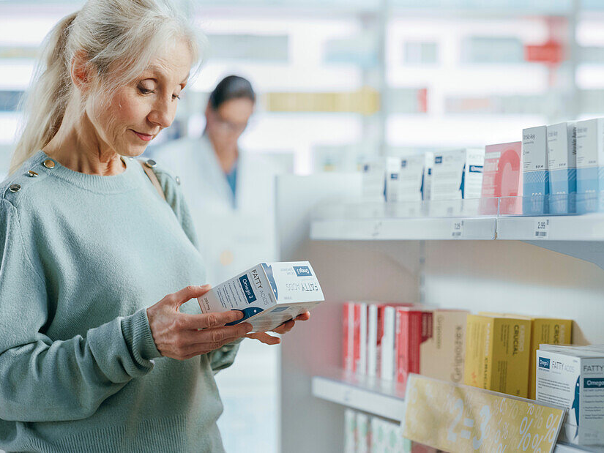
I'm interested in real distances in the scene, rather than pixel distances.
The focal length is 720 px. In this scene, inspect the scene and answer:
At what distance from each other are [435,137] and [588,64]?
1244 mm

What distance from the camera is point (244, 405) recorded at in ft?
14.6

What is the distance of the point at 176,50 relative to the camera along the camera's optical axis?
1504 mm

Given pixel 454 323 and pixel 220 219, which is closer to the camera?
pixel 454 323

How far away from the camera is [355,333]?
235 cm

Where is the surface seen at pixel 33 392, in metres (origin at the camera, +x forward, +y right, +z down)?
(1.36, -0.51, 0.32)

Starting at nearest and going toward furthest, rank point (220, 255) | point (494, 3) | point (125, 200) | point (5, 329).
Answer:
1. point (5, 329)
2. point (125, 200)
3. point (220, 255)
4. point (494, 3)

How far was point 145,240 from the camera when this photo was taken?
1.59 metres

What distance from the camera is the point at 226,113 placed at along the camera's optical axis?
444cm

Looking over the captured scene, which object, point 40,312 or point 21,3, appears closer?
point 40,312

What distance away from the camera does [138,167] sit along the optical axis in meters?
1.76

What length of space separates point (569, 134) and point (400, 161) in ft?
2.10

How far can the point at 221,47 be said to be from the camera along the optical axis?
15.4ft

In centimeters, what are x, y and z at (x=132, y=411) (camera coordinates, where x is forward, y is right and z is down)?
(152, -36, 39)

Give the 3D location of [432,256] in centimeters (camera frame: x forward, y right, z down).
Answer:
(239, 43, 10)

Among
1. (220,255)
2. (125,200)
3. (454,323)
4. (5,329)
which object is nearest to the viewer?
(5,329)

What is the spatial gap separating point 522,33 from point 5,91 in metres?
3.55

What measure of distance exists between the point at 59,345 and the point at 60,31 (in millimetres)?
701

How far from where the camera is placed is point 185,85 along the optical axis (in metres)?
1.59

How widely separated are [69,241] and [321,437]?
1293 millimetres

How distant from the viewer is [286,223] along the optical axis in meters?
2.37

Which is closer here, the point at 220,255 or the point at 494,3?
the point at 220,255

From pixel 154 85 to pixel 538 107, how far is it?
4.21 meters
